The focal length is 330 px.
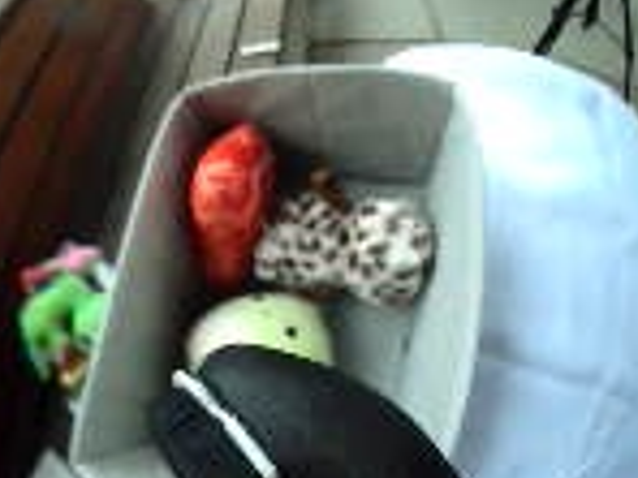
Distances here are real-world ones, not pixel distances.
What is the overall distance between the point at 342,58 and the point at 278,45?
430 millimetres

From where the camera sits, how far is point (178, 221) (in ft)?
0.921

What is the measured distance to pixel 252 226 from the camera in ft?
0.943

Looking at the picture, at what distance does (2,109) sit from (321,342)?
95.1cm

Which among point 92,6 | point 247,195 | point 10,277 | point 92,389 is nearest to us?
point 92,389

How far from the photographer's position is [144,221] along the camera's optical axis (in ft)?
0.794

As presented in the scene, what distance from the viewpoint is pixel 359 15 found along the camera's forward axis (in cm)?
141.8

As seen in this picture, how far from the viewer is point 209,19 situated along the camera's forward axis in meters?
1.070

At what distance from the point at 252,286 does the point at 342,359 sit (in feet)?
0.374

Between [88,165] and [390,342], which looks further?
[88,165]

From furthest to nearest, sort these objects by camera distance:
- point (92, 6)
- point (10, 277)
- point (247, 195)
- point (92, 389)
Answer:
point (92, 6) → point (10, 277) → point (247, 195) → point (92, 389)

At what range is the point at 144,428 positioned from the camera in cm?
25.0

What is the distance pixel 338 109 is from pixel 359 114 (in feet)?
0.061

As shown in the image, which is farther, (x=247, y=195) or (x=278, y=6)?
(x=278, y=6)

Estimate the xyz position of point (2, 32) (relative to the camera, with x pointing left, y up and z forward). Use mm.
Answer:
(780, 622, 533)

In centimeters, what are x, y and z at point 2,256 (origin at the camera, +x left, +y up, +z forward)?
(78.3, -5.0, 58.6)

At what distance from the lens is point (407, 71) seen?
25.2 cm

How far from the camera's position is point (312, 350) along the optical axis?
0.274 meters

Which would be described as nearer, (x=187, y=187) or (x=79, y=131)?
(x=187, y=187)

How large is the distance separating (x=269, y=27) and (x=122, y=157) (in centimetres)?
64.1

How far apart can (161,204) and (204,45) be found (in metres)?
1.004

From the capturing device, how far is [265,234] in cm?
30.6

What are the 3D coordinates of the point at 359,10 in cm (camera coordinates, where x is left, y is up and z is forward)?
(-28.6, 99.1, 143.0)
